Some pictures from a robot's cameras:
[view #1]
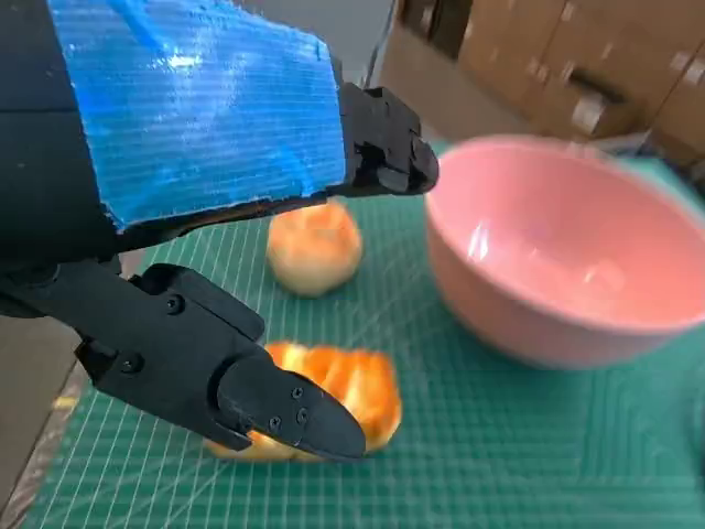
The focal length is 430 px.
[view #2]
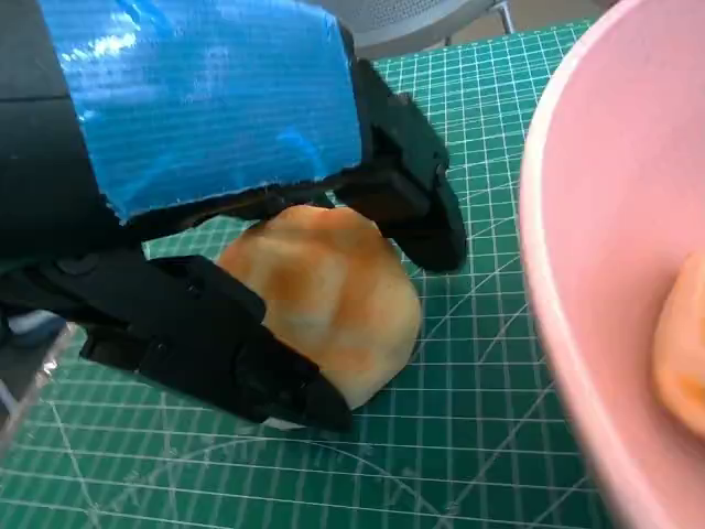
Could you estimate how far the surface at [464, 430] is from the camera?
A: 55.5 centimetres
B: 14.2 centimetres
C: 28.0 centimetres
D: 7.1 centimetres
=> B
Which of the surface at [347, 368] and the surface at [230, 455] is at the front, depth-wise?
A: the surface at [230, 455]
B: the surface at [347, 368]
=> B
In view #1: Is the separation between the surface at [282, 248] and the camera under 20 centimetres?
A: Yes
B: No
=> B
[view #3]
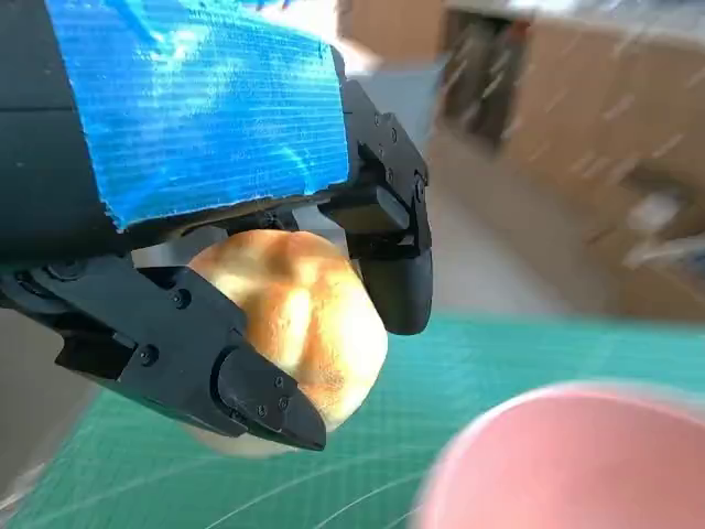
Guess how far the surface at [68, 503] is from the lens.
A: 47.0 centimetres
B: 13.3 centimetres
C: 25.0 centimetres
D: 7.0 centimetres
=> C
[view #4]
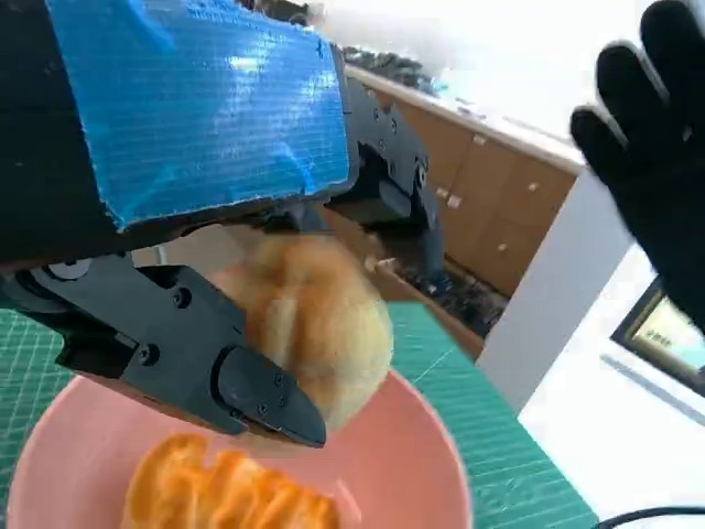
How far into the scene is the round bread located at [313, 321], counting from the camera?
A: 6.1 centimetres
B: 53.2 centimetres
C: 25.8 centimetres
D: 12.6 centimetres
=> D
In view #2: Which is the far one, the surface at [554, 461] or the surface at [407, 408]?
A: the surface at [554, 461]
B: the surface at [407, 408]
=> B
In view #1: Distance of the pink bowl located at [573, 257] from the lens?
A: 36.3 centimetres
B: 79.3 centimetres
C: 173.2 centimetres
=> A
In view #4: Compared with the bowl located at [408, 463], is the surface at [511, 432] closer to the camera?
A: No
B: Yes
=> A
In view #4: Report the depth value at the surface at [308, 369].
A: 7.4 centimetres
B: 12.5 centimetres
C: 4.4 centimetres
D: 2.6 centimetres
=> B
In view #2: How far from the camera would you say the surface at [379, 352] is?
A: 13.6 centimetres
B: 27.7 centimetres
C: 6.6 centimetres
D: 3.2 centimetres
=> A
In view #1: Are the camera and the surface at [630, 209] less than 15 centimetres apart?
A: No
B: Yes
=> A
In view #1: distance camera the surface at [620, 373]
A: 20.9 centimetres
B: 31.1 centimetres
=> B
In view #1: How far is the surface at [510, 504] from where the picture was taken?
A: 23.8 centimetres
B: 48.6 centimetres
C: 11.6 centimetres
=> A
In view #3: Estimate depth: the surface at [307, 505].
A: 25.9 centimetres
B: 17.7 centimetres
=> A
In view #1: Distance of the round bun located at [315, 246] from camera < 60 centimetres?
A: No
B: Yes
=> B
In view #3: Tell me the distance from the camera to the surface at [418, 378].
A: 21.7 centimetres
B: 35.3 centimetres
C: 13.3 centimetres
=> B
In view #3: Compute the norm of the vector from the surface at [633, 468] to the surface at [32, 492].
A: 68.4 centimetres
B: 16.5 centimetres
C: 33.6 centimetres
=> C
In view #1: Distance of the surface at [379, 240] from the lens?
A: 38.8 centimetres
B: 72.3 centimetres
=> A
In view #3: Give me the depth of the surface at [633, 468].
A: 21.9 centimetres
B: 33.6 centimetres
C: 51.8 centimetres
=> A
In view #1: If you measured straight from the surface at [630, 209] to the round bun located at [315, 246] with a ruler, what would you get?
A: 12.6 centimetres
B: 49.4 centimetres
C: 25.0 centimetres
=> C
